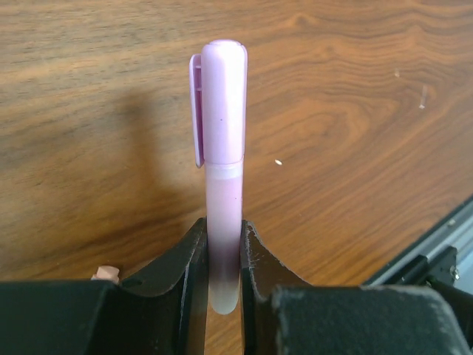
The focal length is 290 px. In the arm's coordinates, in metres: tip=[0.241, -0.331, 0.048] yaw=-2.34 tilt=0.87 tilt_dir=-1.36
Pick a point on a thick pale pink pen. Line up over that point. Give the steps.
Thick pale pink pen: pixel (217, 70)
Spot straight below the gripper: (196, 212)
Gap right in the image ~ -0.028 m (as if seen from straight overhead; perspective puts the point's pixel right of the landing spot)
Gap up in the image ~ 0.066 m
Image right, in the arm's axes = (cos(yaw), sin(yaw)) = (cos(-2.34), sin(-2.34)) = (-0.696, -0.718)
Image up, in the arm's axes = (-sin(yaw), cos(yaw)) = (0.718, -0.696)
Move = gap right * image right + gap up * image up = -0.028 * (-0.696, -0.718) + 0.066 * (0.718, -0.696) = (0.067, -0.026) m
New position = tip + move = (0.241, -0.331) + (0.067, -0.026) = (0.308, -0.357) m
Length of the move = sqrt(0.067**2 + (-0.026)**2) = 0.072 m
Already lined up (within 0.02 m)? 0.072 >= 0.02, so no
